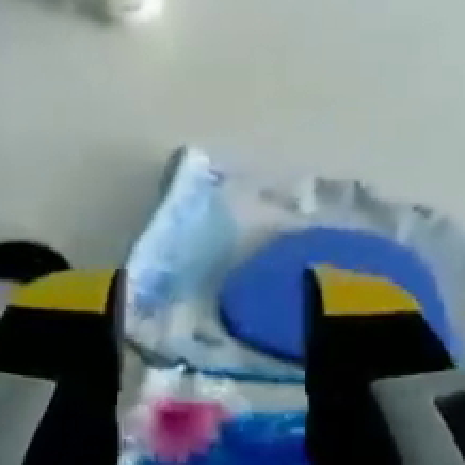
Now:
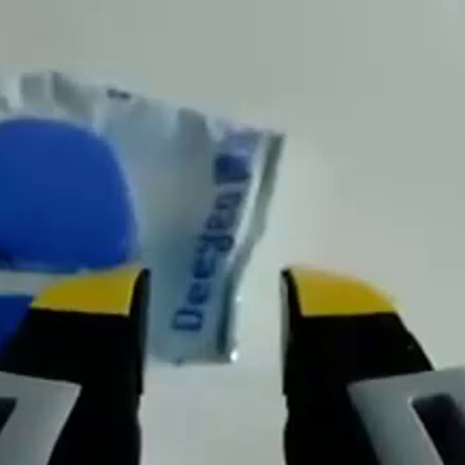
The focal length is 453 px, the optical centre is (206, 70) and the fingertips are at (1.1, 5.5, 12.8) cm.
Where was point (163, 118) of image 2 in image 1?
[461, 235]
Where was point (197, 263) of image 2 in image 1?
out of view
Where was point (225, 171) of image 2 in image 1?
out of view
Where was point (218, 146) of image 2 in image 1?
out of view
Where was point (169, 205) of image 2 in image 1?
out of view
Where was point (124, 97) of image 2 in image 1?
[426, 213]
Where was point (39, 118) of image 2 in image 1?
[342, 227]
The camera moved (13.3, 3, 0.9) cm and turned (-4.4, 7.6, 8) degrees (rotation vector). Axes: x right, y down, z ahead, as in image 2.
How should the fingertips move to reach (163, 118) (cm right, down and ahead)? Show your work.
Match in image 1: (461, 235)
Lens distortion: too large to triangulate
Estimated depth ~ 20.5 cm
Right of the camera = (x - centre x) * depth / focal length = (163 - 206) * 20.5 / 453 = -1.9 cm
Down from the camera = (y - centre y) * depth / focal length = (118 - 70) * 20.5 / 453 = 2.2 cm
Offset = (right, down, depth) - fingertips = (-1.9, 2.2, 20.5) - (1.1, 5.5, 12.8) = (-3.0, -3.3, 7.7) cm
Between the fingers? no
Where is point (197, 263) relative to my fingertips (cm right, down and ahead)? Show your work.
Match in image 1: out of view, so can't triangulate
Estimated depth ~ 15.0 cm
Right of the camera ~ -0.3 cm
Down from the camera ~ 6.8 cm
Offset = (right, down, depth) - fingertips = (-0.3, 6.8, 15.0) - (1.1, 5.5, 12.8) = (-1.4, 1.3, 2.2) cm
Between the fingers? no
